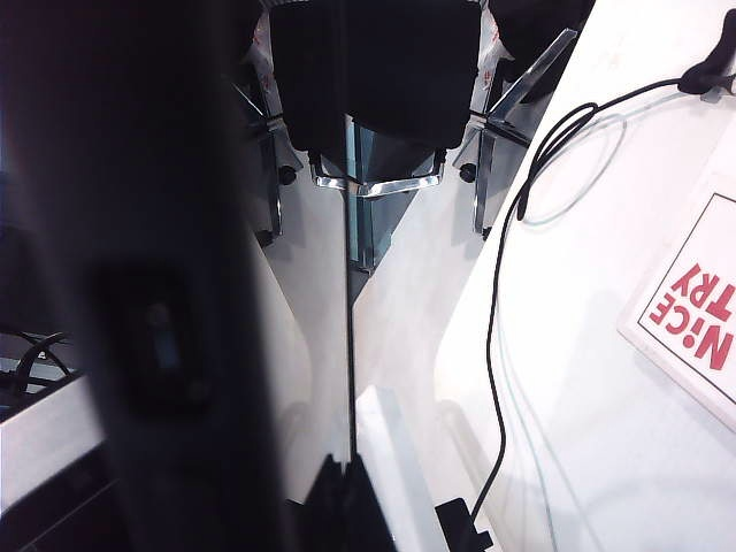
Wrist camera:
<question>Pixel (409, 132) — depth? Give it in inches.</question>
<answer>57.6 inches</answer>
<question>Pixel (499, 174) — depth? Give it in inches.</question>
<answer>68.2 inches</answer>
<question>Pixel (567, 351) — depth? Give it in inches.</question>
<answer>14.2 inches</answer>
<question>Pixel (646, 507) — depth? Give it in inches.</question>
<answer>10.9 inches</answer>
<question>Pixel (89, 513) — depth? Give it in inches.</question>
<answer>5.9 inches</answer>
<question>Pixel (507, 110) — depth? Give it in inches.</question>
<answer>67.4 inches</answer>
